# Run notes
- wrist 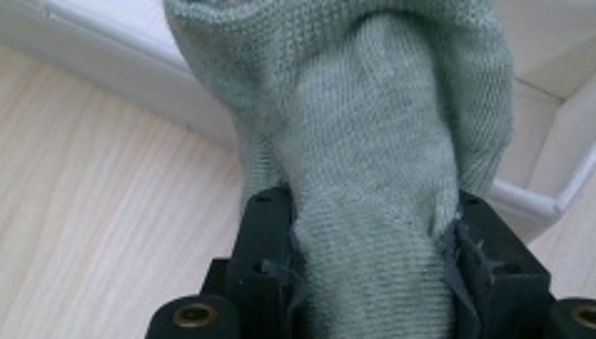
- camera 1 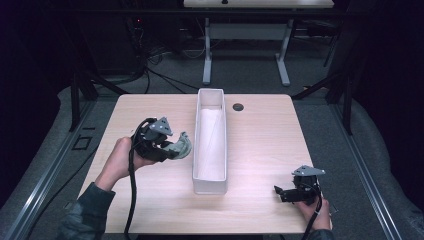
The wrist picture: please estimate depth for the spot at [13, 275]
30.3 cm
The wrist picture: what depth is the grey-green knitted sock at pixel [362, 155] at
9.5 cm
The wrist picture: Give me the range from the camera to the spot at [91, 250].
30.2 cm
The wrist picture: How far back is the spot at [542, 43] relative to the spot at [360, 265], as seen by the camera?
16.7 cm
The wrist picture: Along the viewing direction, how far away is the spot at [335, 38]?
9.8 cm
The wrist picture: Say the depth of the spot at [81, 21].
23.0 cm
